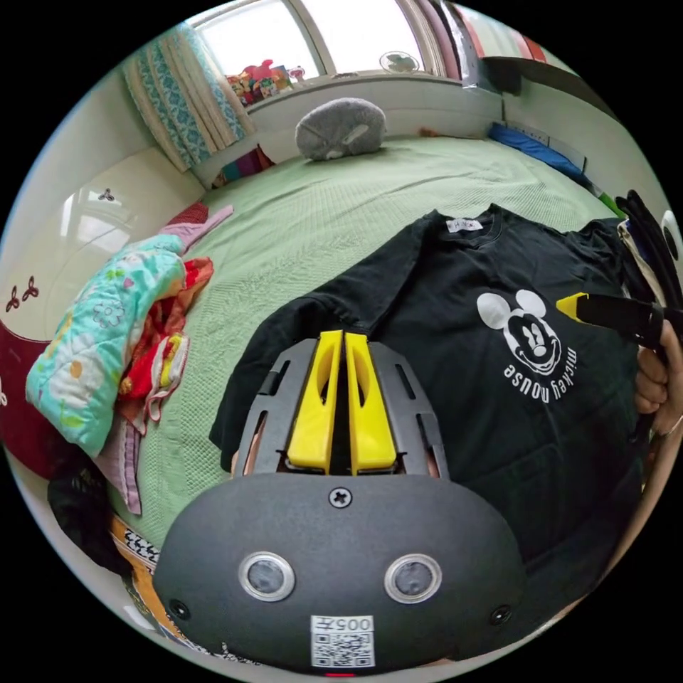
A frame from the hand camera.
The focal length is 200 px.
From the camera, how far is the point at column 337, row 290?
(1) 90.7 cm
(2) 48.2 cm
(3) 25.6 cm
3
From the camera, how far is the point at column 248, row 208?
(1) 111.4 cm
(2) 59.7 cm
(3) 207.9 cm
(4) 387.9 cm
2
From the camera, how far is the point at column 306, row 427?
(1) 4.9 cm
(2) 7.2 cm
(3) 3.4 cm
2
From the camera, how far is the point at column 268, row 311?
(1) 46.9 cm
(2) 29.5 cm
2
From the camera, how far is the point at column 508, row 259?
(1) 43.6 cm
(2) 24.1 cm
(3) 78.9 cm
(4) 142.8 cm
2
